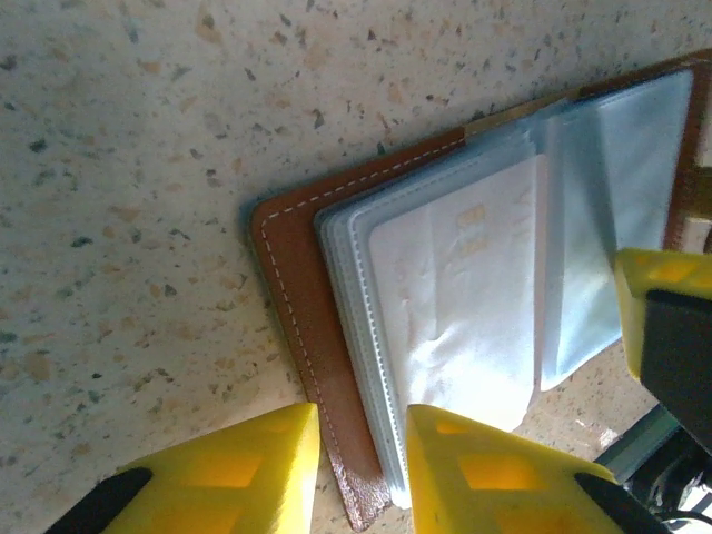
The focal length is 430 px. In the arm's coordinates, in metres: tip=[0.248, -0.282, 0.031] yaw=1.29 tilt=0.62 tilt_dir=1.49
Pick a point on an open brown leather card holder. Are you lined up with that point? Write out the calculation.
Open brown leather card holder: pixel (292, 299)
Where the gripper would land if lowered vertically: (326, 389)
Error right in the picture ≈ -0.006 m
Error up in the picture ≈ 0.025 m
Picture right, in the arm's axes = (cos(yaw), sin(yaw)) = (cos(1.29), sin(1.29)) = (0.277, 0.961)
Picture up, in the arm's axes = (-sin(yaw), cos(yaw)) = (-0.961, 0.277)
Move = error right × picture right + error up × picture up = -0.006 × (0.277, 0.961) + 0.025 × (-0.961, 0.277) = (-0.026, 0.001) m
Target = tip + move = (0.248, -0.282) + (-0.026, 0.001) = (0.222, -0.281) m
Distance to move = √((-0.026)² + 0.001²) = 0.026 m
Lined up (within 0.02 m)? 0.026 ≥ 0.02, so no
